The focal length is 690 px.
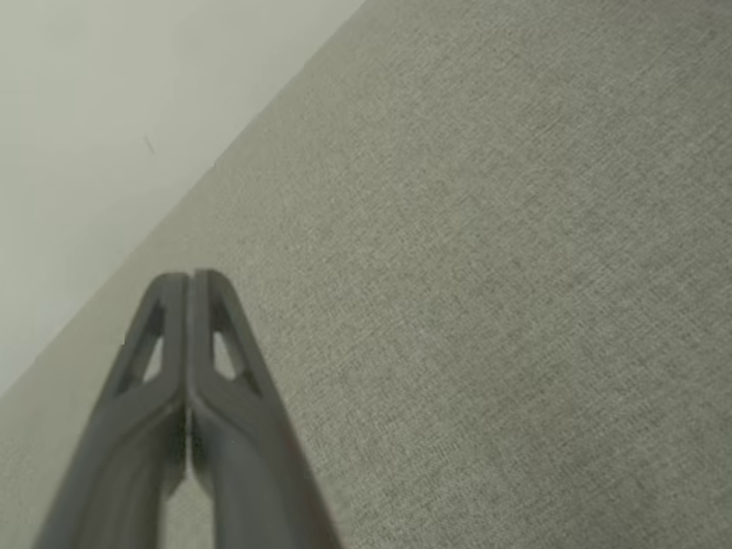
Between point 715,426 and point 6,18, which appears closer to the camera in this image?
point 715,426

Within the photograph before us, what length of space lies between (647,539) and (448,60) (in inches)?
9.53

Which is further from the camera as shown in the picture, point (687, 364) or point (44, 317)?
point (44, 317)

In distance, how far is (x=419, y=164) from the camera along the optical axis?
0.32 meters

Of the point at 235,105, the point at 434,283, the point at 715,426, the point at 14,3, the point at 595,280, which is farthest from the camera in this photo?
the point at 235,105

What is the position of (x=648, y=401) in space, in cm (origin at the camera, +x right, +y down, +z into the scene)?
(7.2, 3.3, 19.5)

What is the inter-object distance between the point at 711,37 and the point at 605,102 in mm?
36

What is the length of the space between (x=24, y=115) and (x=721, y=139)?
0.53 metres

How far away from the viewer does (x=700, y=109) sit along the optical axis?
233mm

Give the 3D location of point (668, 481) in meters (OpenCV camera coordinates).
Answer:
(0.072, 0.050, 0.182)

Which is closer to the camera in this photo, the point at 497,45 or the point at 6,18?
the point at 497,45

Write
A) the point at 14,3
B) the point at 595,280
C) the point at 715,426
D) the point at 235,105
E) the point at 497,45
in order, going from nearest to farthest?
the point at 715,426 < the point at 595,280 < the point at 497,45 < the point at 14,3 < the point at 235,105

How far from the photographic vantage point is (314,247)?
1.098 feet

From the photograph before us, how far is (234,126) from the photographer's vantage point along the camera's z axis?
612mm

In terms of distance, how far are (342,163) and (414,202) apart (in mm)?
81

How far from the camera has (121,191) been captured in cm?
61.0

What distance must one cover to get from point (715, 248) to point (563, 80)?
0.10 metres

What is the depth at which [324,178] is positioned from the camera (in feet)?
1.21

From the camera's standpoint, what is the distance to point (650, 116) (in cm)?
24.4

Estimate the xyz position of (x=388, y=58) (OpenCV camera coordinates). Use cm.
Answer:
(1.2, -12.5, 40.2)

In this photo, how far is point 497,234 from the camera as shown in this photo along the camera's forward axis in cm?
25.8

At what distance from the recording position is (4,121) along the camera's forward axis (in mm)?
549

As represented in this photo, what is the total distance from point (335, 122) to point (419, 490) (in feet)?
0.80
